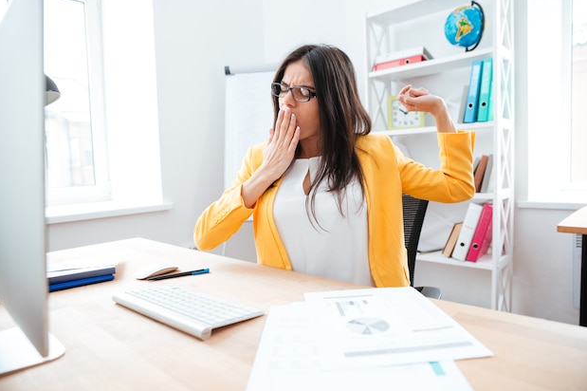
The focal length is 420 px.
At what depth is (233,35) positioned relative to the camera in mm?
2845

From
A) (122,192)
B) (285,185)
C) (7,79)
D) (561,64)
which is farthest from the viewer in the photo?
(122,192)

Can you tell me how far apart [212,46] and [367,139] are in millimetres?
1752

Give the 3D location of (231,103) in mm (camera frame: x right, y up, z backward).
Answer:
(-386, 573, -2656)

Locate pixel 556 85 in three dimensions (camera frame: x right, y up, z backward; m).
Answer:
(1.37, 0.57, -2.20)

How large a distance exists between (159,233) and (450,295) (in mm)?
1705

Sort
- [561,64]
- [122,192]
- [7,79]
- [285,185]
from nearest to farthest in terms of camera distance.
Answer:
[7,79] → [285,185] → [561,64] → [122,192]

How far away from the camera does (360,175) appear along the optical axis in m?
1.23

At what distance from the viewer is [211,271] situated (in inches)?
43.9

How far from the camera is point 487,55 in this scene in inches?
77.3

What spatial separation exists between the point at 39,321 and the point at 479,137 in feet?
7.27

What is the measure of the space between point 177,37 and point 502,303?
7.57 feet

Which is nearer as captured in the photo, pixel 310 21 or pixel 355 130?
pixel 355 130

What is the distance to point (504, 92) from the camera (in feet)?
6.57

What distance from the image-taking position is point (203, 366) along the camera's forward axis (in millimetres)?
576

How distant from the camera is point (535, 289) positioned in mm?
2130

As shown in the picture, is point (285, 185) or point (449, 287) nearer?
point (285, 185)

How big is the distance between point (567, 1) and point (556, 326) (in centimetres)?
216

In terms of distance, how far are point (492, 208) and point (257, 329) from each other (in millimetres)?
1625

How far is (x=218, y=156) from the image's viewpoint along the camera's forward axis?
2780 mm

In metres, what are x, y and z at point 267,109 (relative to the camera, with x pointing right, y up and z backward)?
(-0.16, 0.53, -2.64)

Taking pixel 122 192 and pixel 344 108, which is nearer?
pixel 344 108

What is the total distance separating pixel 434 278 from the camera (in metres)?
2.44
